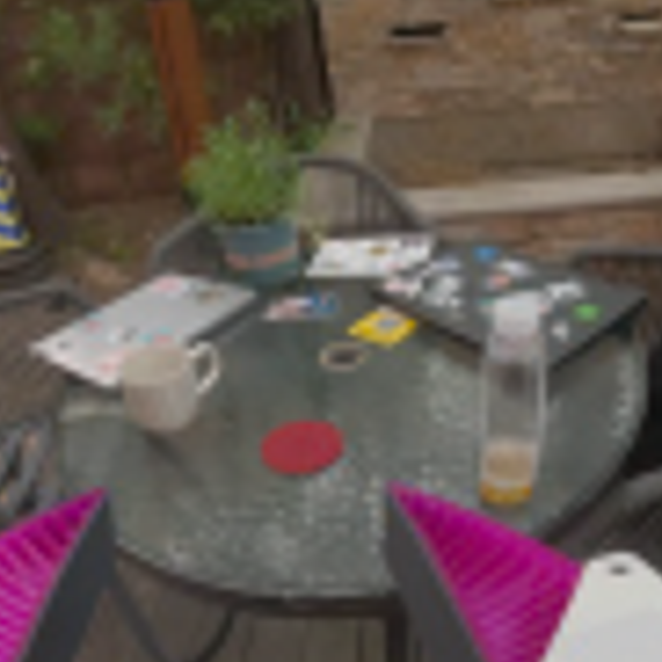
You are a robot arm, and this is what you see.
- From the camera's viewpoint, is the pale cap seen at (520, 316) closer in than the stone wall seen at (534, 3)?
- yes
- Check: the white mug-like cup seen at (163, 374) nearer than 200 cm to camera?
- yes
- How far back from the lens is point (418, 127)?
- ~376.6 cm
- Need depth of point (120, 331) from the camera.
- ~100.1 cm
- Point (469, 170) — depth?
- ~371.8 cm
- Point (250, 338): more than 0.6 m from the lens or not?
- yes
